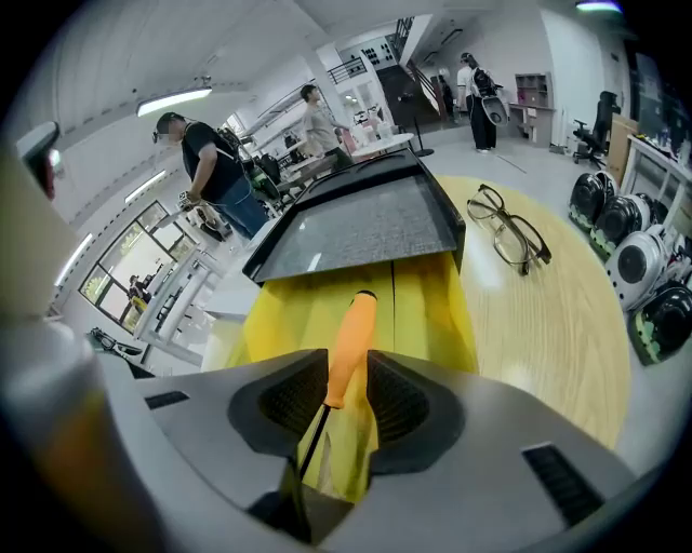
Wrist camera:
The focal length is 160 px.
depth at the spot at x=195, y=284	113.4 cm
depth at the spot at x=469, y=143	222.6 cm
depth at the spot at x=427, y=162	219.8 cm
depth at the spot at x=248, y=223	128.0 cm
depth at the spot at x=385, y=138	100.5 cm
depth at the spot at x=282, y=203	330.6 cm
